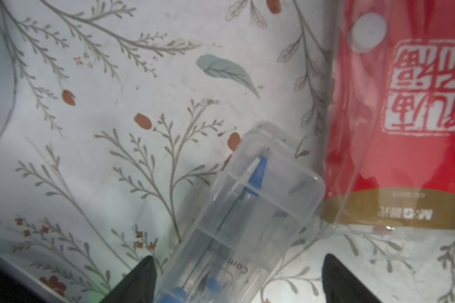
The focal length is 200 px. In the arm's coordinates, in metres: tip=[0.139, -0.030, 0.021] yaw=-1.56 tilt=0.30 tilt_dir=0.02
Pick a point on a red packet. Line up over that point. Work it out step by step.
Red packet: at (429, 34)
Where the gripper would land: (236, 248)
Offset right in the image ≈ 0.079 m
Offset up in the image ≈ 0.095 m
Image right, in the arm's axes = (cos(yaw), sin(yaw)) = (cos(-1.56), sin(-1.56)) = (0.011, -1.000)
Image up, in the arm's axes = (-sin(yaw), cos(yaw)) = (1.000, 0.011)
Move = offset right * image right + offset up * image up = 0.079 * (0.011, -1.000) + 0.095 * (1.000, 0.011) = (0.096, -0.078) m
Goal = tip + move = (0.139, -0.030) + (0.096, -0.078) = (0.235, -0.108) m
Distance to move = sqrt(0.096^2 + (-0.078)^2) = 0.124 m
Lined up to begin with (within 0.02 m)? 0.124 >= 0.02, so no
